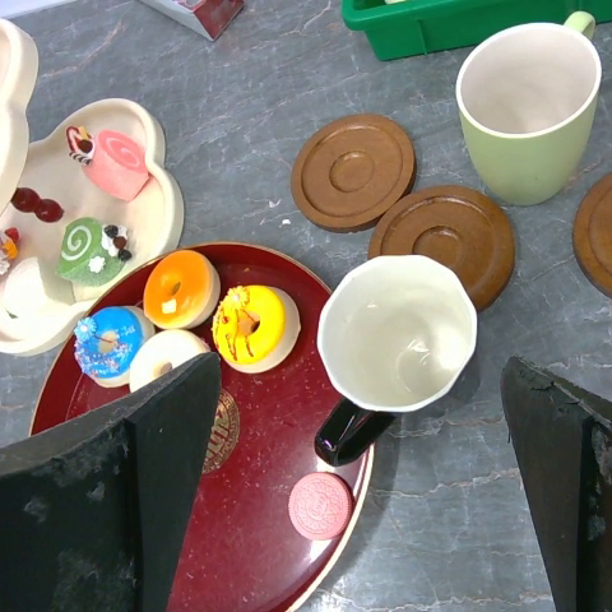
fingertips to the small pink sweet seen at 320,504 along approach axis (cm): 3.2
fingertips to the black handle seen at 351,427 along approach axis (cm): 3.8
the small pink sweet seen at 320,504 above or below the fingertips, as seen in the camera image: below
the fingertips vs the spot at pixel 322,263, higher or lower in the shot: lower
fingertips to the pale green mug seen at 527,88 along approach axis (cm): 24.7
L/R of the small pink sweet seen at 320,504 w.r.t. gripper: left
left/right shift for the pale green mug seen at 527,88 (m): right 0.116
